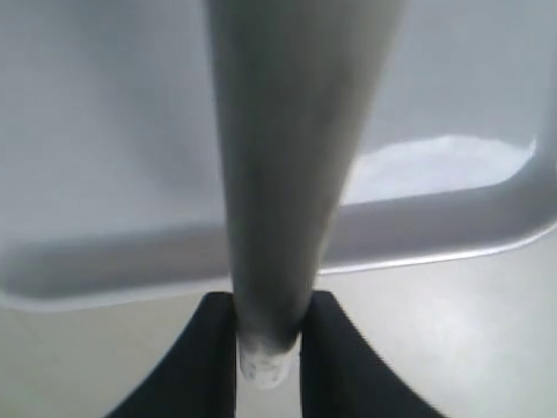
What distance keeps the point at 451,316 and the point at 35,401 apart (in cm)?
16.6

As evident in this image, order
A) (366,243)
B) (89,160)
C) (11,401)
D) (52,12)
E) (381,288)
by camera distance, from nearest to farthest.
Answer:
(52,12)
(89,160)
(366,243)
(381,288)
(11,401)

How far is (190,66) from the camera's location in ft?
0.455

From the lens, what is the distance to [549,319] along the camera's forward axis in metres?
0.228

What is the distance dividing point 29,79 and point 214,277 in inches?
3.04

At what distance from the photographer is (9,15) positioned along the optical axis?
0.413 feet

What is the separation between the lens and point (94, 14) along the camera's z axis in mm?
128

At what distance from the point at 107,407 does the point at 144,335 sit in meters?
0.051

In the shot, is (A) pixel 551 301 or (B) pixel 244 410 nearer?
(A) pixel 551 301

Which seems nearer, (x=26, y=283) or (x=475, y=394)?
(x=26, y=283)

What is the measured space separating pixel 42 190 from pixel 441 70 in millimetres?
113

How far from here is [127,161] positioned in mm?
155

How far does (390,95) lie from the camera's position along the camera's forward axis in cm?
15.1

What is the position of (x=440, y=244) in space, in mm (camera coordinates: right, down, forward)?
(50, 11, 180)

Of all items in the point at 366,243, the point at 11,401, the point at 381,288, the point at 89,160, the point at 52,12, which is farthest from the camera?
the point at 11,401

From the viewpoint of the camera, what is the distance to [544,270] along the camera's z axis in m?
0.208

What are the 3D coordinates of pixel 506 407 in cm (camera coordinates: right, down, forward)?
(10.3, 8.9, 26.9)

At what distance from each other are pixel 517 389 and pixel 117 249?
0.618ft

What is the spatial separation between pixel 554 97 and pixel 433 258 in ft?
0.191

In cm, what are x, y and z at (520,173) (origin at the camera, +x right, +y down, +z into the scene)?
(7.2, -1.1, 17.4)

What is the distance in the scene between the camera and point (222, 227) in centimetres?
17.3

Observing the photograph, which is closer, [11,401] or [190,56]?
[190,56]

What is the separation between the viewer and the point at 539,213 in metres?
0.178
